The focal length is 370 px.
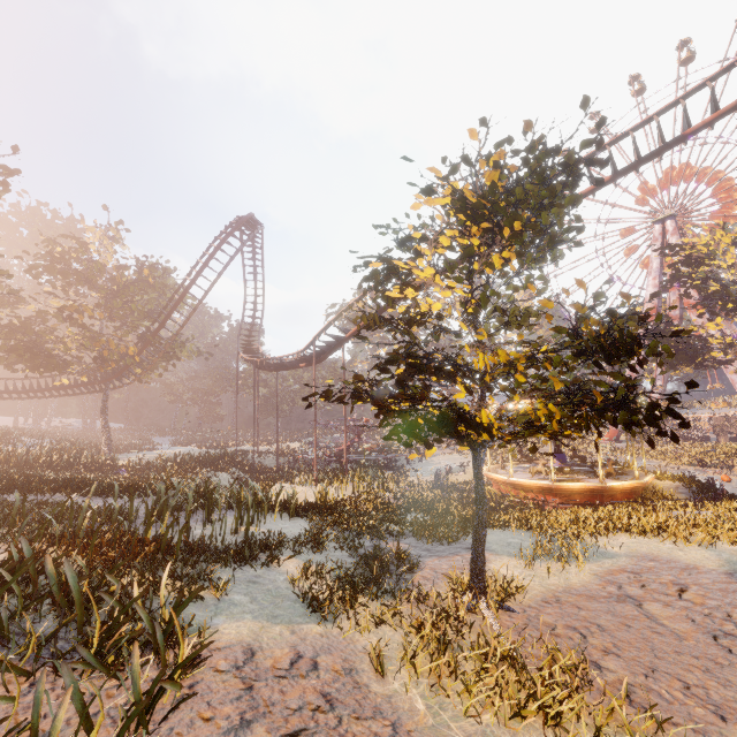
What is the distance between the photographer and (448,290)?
19.9 ft

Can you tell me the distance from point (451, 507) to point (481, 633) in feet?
45.6

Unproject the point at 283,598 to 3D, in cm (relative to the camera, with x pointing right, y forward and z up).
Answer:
(-141, 614, -383)

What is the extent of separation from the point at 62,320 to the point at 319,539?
31.2 metres

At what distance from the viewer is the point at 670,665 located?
4.92 metres

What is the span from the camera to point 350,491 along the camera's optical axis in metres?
20.8

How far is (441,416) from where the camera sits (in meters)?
4.34

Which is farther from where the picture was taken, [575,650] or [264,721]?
[575,650]

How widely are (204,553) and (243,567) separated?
2.91 ft

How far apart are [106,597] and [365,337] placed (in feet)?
14.9

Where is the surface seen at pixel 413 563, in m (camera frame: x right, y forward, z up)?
(1.00, 8.09, -4.28)

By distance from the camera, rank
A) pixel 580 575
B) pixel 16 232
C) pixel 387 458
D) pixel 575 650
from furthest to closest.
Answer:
pixel 16 232, pixel 387 458, pixel 580 575, pixel 575 650

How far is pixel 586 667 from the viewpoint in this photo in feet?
15.5

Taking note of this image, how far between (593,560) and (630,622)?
2.58m

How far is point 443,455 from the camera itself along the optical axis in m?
38.1

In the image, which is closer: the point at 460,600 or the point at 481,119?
the point at 481,119

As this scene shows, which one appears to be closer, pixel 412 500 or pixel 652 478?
pixel 412 500

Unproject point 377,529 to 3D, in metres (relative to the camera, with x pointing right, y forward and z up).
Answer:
(0.23, 10.02, -4.37)

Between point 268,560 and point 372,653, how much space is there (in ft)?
12.4

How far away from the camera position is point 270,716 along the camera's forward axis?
3.40 metres

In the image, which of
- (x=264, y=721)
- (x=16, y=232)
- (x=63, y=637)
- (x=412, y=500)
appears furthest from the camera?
(x=16, y=232)

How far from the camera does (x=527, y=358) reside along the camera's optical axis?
5.12 m

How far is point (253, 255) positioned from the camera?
40.9 m
